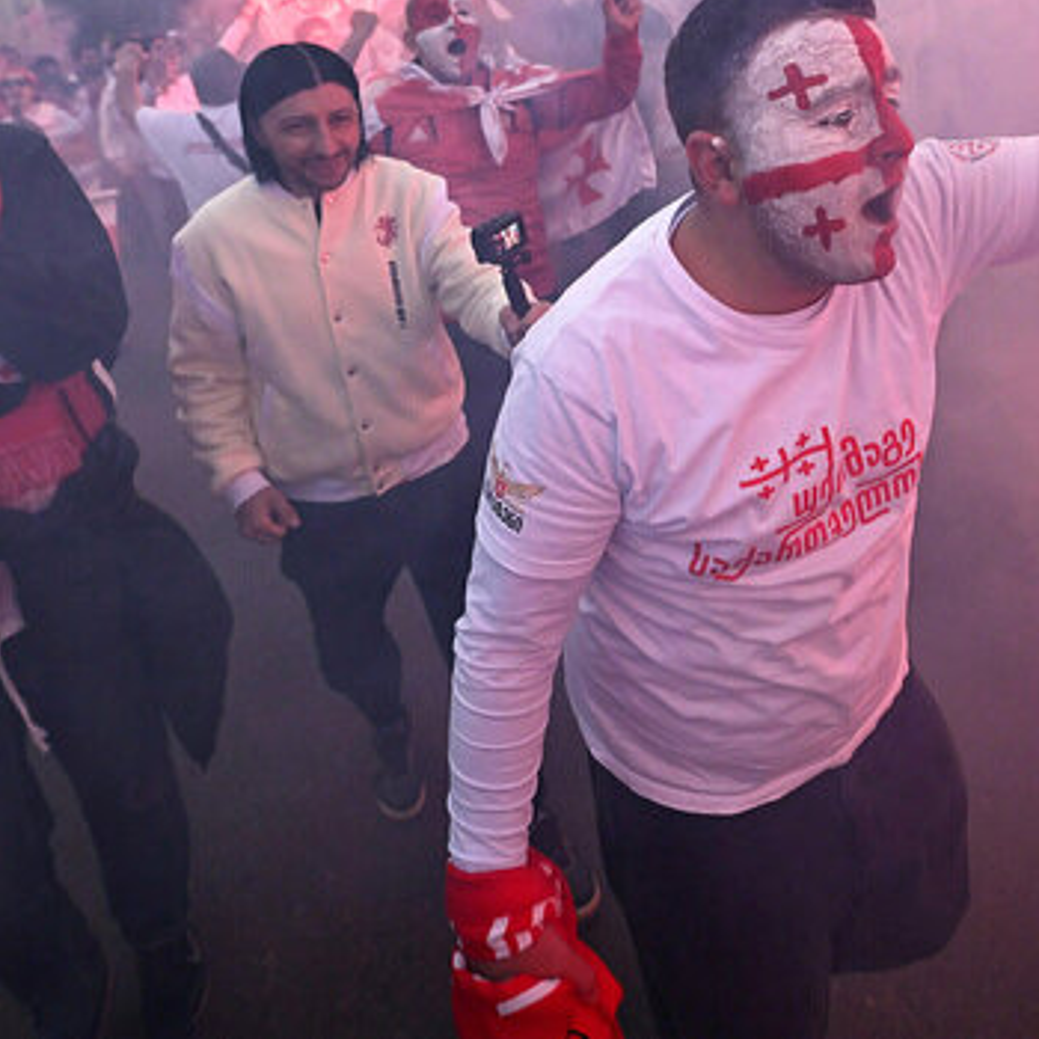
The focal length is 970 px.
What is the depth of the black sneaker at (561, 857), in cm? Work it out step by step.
Edges: (535, 813), (597, 912)
Physical size across the view ≈ 33.6 cm
Size in the image = √((597 − 535)² + (912 − 813)²) = 117 px
Depth = focal length × physical size / size in the image = 970 × 33.6 / 117 = 278.6 cm
